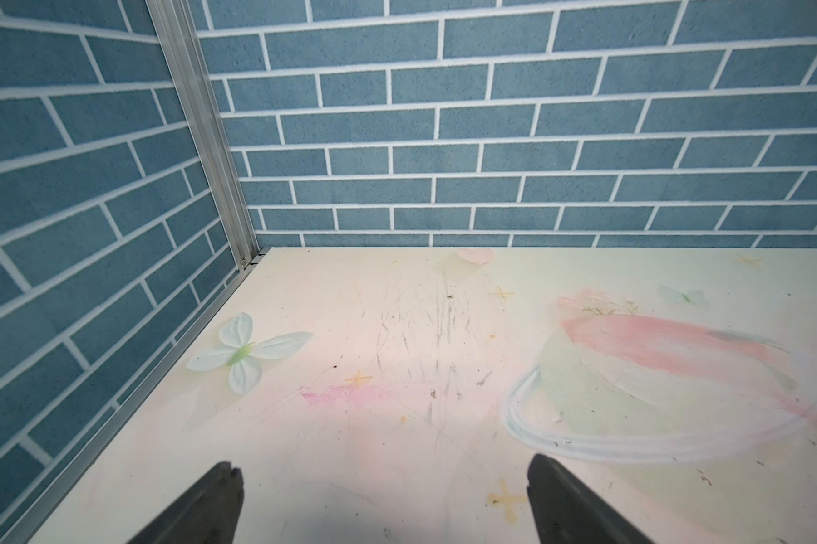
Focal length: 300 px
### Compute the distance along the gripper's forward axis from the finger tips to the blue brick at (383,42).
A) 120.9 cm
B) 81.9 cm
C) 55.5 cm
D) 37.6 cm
D

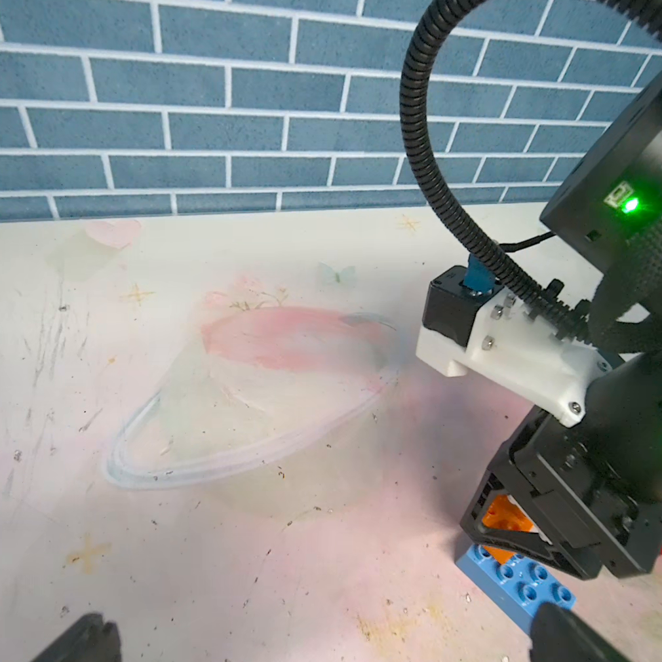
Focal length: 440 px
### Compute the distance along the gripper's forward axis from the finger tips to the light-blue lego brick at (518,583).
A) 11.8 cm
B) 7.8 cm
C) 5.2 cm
A

